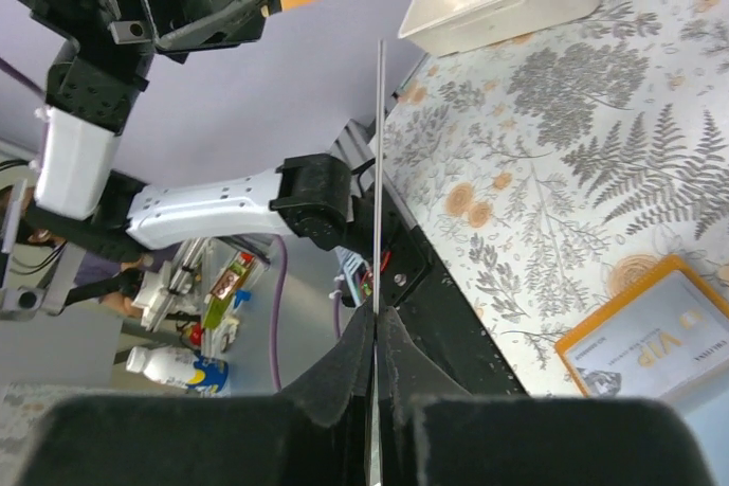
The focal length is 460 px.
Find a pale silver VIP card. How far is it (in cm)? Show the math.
Position in the image: (669, 338)
Edges: (624, 308), (681, 385)
Span in pixels = sqrt((681 - 624)**2 + (385 - 308)**2) = 96 px
Actual span ~ 5.7 cm
Depth = focal length * actual span / span in pixels = 460 * 5.7 / 96 = 27.3 cm
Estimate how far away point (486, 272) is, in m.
0.43
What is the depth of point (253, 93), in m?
0.72
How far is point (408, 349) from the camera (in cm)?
10.2
